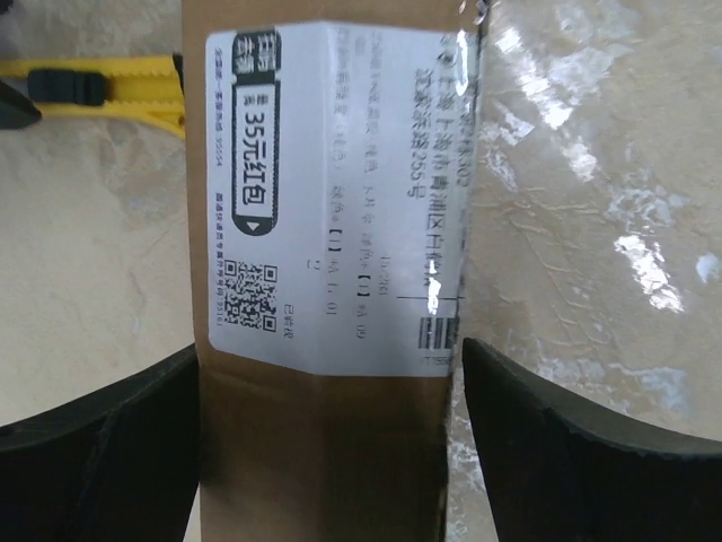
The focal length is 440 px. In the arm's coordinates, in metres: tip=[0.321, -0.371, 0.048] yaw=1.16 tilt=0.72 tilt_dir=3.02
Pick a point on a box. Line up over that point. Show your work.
Box: pixel (327, 384)
Where the gripper would land: (344, 347)
Gap right in the picture ≈ 0.012 m, after correcting for the viewing angle (in raw pixels, the point is left of the landing spot)
Gap up in the picture ≈ 0.010 m, after correcting for the viewing angle (in raw pixels, the point is below the landing spot)
Picture right, in the arm's axes = (cos(yaw), sin(yaw)) = (cos(1.16), sin(1.16)) = (0.399, 0.917)
Picture up, in the arm's axes = (-sin(yaw), cos(yaw)) = (-0.917, 0.399)
Move = gap right × picture right + gap up × picture up = 0.012 × (0.399, 0.917) + 0.010 × (-0.917, 0.399) = (-0.004, 0.015) m
Target = tip + move = (0.321, -0.371) + (-0.004, 0.015) = (0.317, -0.356) m
Length of the move = √((-0.004)² + 0.015²) = 0.016 m
Lined up before the move (within 0.02 m)? 0.016 < 0.02, so yes
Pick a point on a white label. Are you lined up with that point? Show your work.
White label: pixel (342, 141)
Where the gripper would land: (344, 347)
Gap right in the picture ≈ 0.016 m
Gap up in the picture ≈ 0.059 m
Picture right, in the arm's axes = (cos(yaw), sin(yaw)) = (cos(1.16), sin(1.16)) = (0.399, 0.917)
Picture up, in the arm's axes = (-sin(yaw), cos(yaw)) = (-0.917, 0.399)
Move = gap right × picture right + gap up × picture up = 0.016 × (0.399, 0.917) + 0.059 × (-0.917, 0.399) = (-0.048, 0.038) m
Target = tip + move = (0.321, -0.371) + (-0.048, 0.038) = (0.273, -0.333) m
Length of the move = √((-0.048)² + 0.038²) = 0.061 m
Lined up (within 0.02 m)? 0.061 ≥ 0.02, so no
